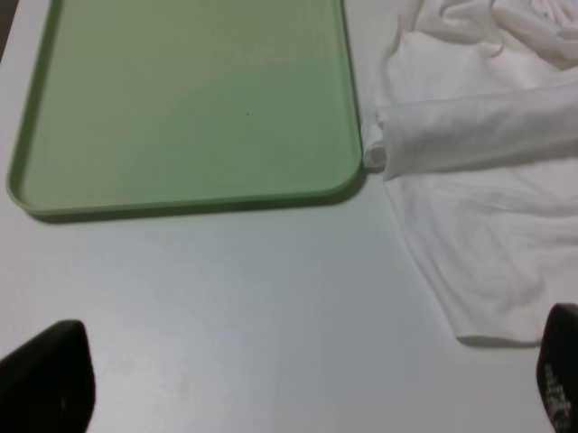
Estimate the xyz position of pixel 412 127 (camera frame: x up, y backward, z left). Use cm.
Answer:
(6.6, -39.0, -8.4)

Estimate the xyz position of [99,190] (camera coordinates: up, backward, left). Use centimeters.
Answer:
(2.2, -41.3, 14.6)

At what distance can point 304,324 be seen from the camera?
1.200 feet

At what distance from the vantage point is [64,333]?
0.112m

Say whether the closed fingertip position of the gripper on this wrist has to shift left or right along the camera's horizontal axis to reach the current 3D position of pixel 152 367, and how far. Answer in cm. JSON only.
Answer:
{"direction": "left", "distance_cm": 9.4}

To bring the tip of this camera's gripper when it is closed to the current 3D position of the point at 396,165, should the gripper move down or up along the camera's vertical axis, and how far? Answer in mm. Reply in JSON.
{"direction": "up", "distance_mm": 70}

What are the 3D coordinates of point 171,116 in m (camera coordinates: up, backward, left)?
(0.084, -0.446, 0.100)

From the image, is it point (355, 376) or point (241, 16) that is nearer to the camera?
point (355, 376)

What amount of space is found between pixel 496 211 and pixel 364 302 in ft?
0.387

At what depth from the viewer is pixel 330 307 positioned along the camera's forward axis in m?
0.371

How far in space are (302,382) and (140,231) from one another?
15.9 centimetres

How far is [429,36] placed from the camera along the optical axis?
0.485 meters

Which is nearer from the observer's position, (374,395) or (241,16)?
(374,395)

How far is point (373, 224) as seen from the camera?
0.400 meters

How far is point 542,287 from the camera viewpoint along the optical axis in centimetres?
36.7

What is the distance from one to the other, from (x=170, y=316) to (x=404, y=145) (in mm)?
202

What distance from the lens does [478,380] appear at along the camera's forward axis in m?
0.347

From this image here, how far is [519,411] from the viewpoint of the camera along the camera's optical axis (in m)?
0.338

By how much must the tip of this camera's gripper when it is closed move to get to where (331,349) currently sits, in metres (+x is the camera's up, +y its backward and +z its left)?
(-0.054, -0.234, -0.021)

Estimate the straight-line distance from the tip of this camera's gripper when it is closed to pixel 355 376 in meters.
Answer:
0.239

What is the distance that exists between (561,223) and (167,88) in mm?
321

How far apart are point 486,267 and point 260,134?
196 millimetres

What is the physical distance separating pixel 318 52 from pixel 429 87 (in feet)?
0.326

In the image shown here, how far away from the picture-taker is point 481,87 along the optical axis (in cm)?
45.1
